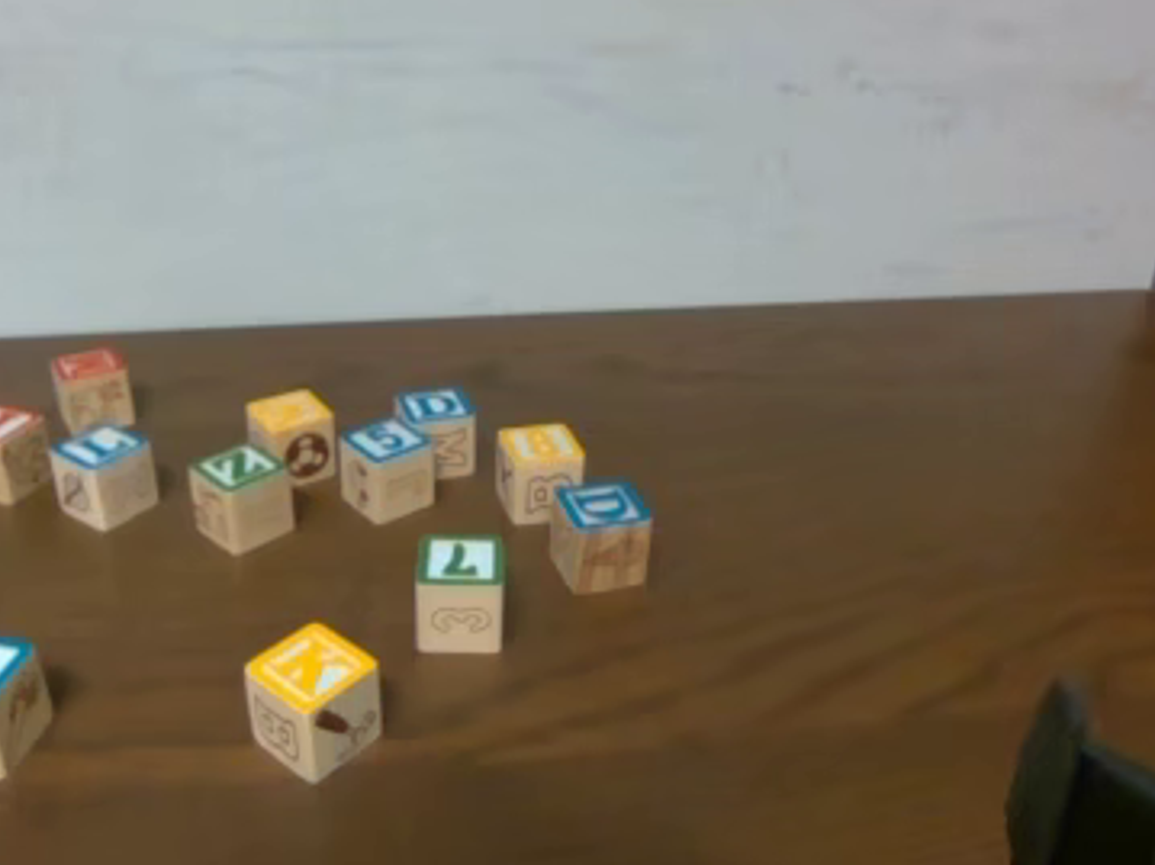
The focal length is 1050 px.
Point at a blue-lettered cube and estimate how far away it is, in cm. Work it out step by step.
Position in the image: (600, 545)
Opposite edges: (601, 483), (601, 590)
Span in the image = 590 - 483 = 107 px
Real span: about 4.0 cm
Distance = focal length * real span / span in the image = 1050 * 4.0 / 107 = 39.3 cm
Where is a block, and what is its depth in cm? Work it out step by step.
Position in the image: (313, 676)
Opposite edges: (259, 738), (374, 661)
Span in the image = sqrt((374 - 259)^2 + (738 - 661)^2) = 138 px
Real span: about 4.4 cm
Distance = focal length * real span / span in the image = 1050 * 4.4 / 138 = 33.5 cm
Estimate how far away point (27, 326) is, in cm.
59.4
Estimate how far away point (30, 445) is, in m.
0.446
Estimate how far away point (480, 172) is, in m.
0.584
